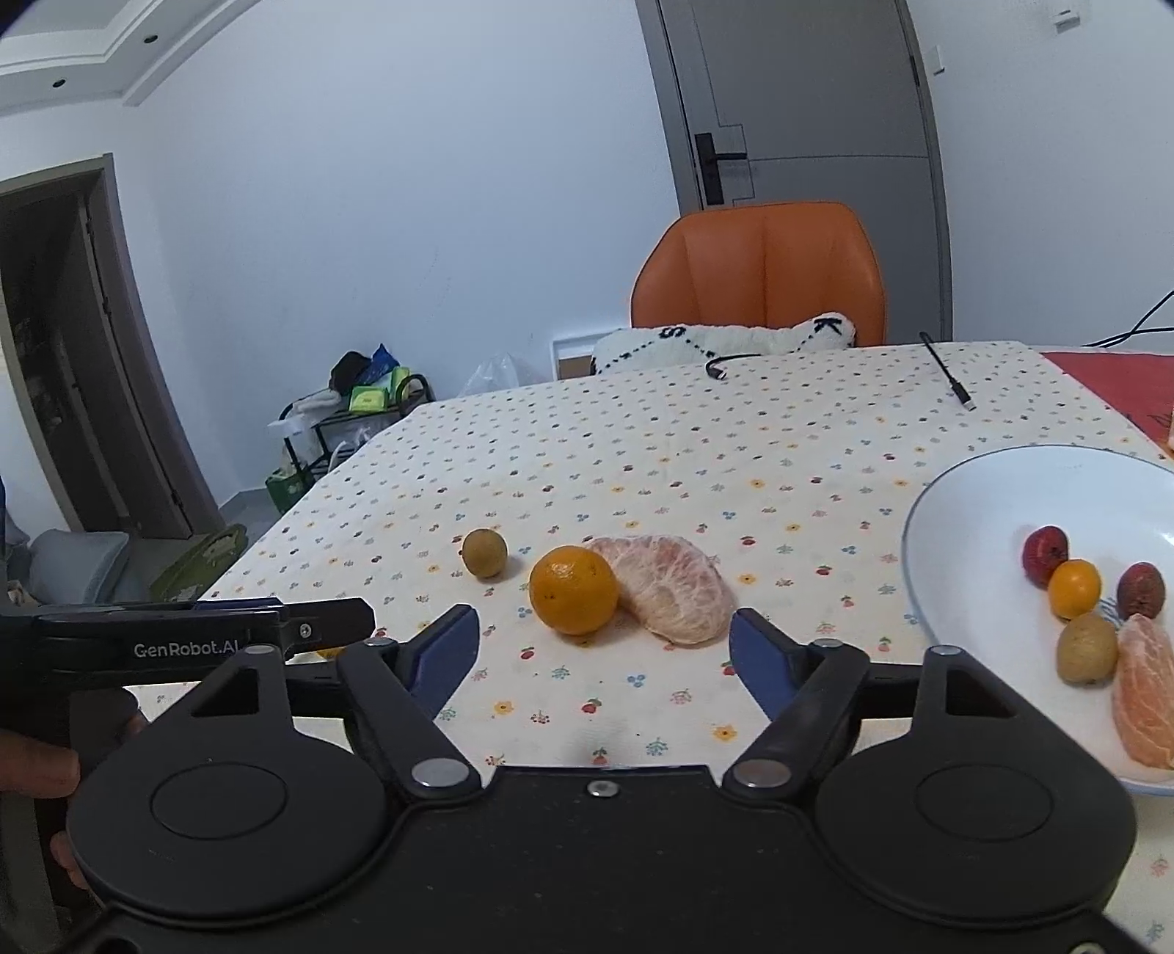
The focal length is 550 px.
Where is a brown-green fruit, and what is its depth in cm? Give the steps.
Pixel: (483, 548)
Edge pixels: (484, 529), (484, 578)
Apparent size = 578 - 529 = 49 px
Actual size ≈ 2.7 cm
Depth = focal length × actual size / apparent size = 550 × 2.7 / 49 = 30.3 cm
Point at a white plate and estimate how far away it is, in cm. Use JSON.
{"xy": [968, 525], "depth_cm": 21.1}
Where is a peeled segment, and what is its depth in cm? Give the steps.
Pixel: (670, 584)
Edge pixels: (623, 607), (709, 560)
Apparent size = √((709 - 623)² + (607 - 560)²) = 98 px
Actual size ≈ 4.4 cm
Depth = focal length × actual size / apparent size = 550 × 4.4 / 98 = 24.7 cm
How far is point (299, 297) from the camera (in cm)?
188.4
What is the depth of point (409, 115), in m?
1.502
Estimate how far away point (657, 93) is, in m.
1.382
